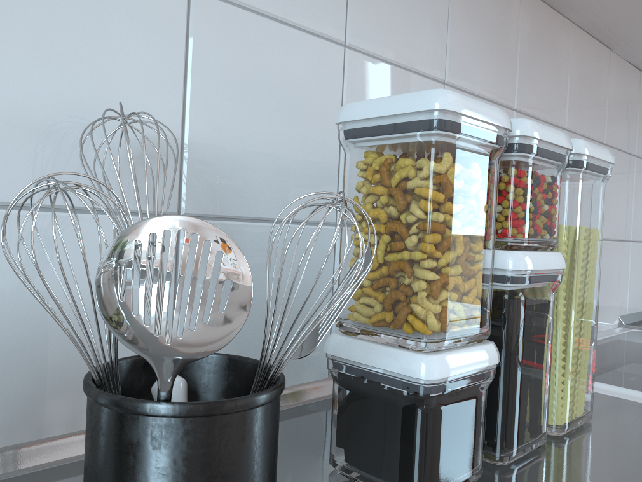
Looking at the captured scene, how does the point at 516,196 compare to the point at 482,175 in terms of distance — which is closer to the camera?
the point at 482,175

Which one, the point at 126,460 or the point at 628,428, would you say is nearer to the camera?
the point at 126,460

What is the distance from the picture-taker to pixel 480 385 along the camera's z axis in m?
0.39

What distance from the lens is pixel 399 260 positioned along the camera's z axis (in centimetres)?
36

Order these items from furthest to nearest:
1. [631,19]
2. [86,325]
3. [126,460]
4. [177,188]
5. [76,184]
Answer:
[631,19], [177,188], [86,325], [126,460], [76,184]

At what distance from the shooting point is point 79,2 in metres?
0.39

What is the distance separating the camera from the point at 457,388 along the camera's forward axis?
0.36 meters

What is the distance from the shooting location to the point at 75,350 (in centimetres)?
40

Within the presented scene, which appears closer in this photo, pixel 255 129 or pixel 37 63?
pixel 37 63

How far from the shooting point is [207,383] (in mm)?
320

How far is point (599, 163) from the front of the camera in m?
0.52

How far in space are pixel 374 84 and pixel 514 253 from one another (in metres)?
0.28

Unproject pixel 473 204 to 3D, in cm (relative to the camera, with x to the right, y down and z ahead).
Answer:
(10, -2, 37)

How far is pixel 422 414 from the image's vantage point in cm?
35

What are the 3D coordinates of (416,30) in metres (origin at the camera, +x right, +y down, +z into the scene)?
(0.11, -0.25, 0.67)

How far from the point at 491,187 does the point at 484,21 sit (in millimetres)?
480

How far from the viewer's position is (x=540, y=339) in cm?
46

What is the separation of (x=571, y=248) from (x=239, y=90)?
1.05ft

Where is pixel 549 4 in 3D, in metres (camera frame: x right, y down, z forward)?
(0.37, -0.38, 0.92)

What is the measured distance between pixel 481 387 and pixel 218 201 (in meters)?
0.26

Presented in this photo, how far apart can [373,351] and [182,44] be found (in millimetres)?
284

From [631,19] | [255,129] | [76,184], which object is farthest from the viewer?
[631,19]

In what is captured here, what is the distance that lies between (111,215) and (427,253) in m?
0.19
